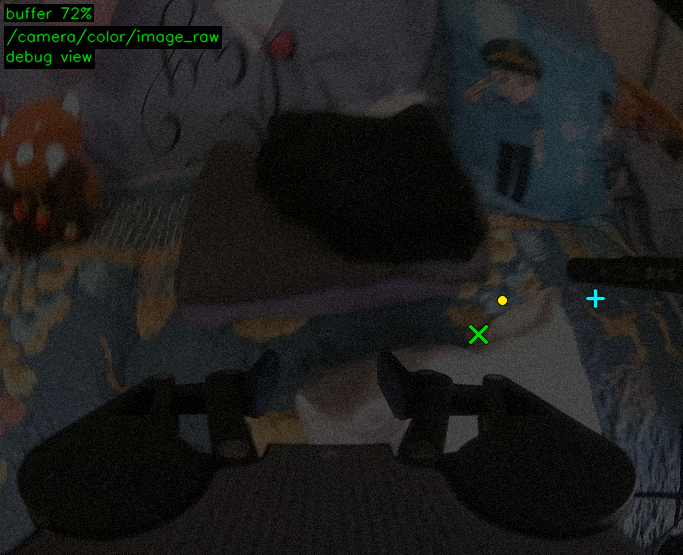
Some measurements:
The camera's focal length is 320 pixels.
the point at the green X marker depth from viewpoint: 27.6 centimetres
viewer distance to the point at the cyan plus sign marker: 31.7 centimetres
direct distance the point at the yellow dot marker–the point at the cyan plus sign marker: 16.9 centimetres
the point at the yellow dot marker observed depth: 30.4 centimetres
